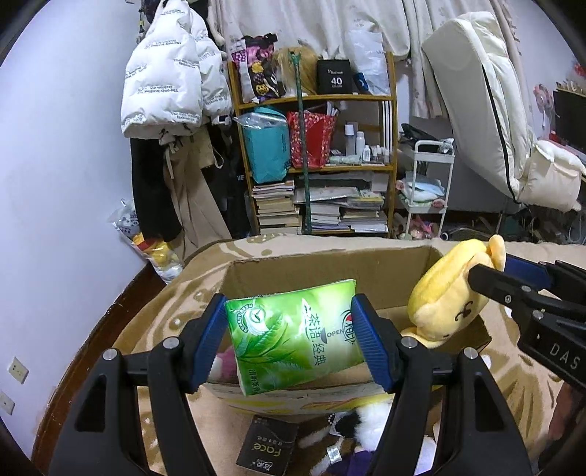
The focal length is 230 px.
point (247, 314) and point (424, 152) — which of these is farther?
point (424, 152)

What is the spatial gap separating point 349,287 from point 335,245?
36.1cm

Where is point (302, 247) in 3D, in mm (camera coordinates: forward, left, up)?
(479, -26, -18)

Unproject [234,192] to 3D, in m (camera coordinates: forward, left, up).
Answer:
(1.099, 0.278, 0.234)

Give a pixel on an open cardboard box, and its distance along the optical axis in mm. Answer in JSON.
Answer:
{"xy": [330, 271], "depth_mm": 255}

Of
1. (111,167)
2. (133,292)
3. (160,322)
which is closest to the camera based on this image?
(160,322)

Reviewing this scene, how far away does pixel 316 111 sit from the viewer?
0.851m

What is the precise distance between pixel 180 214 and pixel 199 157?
0.887 ft

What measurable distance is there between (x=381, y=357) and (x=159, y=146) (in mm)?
975

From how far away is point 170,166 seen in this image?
0.804 metres

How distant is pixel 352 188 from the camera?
1.056 metres

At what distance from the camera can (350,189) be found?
105.2cm

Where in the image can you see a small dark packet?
(267, 445)

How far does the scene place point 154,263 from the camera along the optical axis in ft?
3.179

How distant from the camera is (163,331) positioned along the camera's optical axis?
314mm

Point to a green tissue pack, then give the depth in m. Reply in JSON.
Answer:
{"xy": [293, 337], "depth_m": 0.105}

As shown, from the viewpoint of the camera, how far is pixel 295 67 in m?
0.745

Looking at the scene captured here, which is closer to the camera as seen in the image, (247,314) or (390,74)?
(247,314)

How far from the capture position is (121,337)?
342 millimetres

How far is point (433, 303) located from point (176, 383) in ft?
0.506
